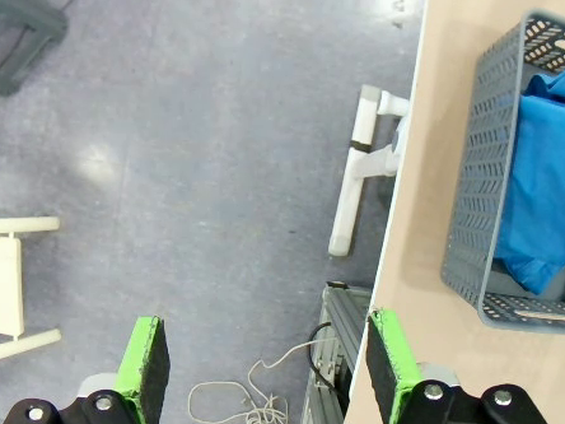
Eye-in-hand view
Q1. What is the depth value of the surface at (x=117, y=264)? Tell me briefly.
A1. The depth of the surface at (x=117, y=264) is 1349 mm.

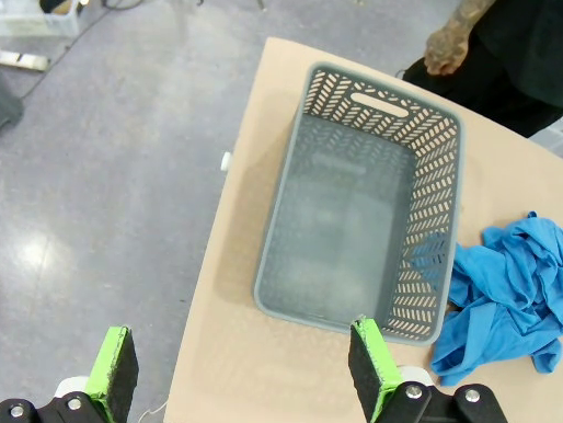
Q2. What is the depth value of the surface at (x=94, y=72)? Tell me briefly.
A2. The depth of the surface at (x=94, y=72) is 1404 mm.

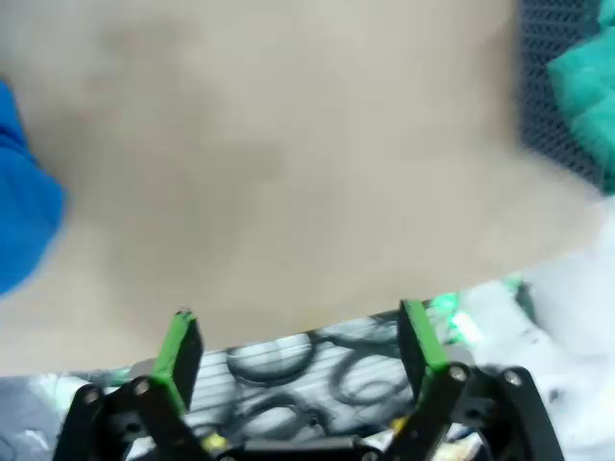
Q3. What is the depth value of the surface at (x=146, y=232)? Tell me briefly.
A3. The depth of the surface at (x=146, y=232) is 293 mm.

